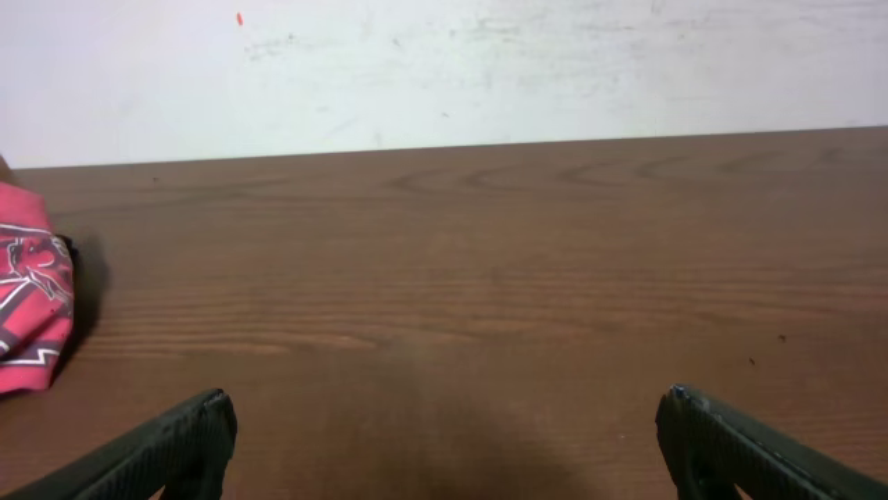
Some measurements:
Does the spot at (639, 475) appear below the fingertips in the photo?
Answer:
yes
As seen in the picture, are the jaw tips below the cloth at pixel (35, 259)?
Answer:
yes
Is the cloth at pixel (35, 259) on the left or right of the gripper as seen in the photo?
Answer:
left
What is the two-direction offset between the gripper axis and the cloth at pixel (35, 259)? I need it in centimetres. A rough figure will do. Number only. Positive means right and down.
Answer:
[-30, 8]
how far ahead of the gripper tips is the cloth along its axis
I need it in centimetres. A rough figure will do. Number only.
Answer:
22
